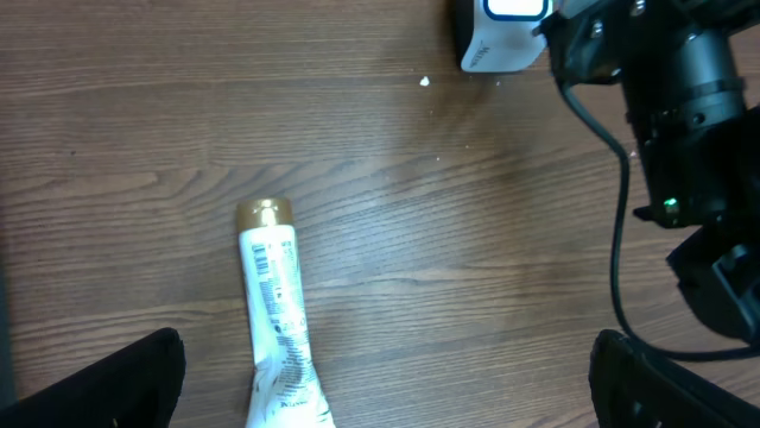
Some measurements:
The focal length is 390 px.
Question: Tell me how far into the scene the tube near (289, 402) sits, measured from the camera.
(A) 30.4 cm (B) 13.9 cm
Answer: (A)

Question: The tube near (289, 402) is the target. How far do I shift sideways and vertically to align?
(A) left: 7.3 cm; down: 19.4 cm (B) right: 7.3 cm; down: 19.4 cm (C) left: 7.3 cm; up: 19.4 cm (D) right: 7.3 cm; up: 19.4 cm
Answer: (A)

